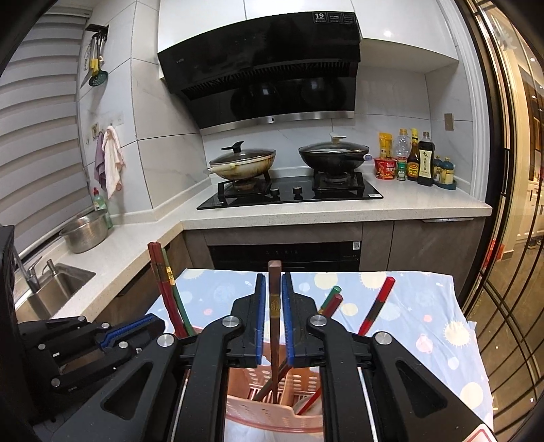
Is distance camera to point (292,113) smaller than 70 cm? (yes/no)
no
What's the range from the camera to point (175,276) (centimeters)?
~73.7 cm
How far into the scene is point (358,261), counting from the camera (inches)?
~29.5 in
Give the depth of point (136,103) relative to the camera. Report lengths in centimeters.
~61.8 cm
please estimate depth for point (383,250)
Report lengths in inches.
~27.8 in
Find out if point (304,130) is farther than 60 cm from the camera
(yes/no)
yes
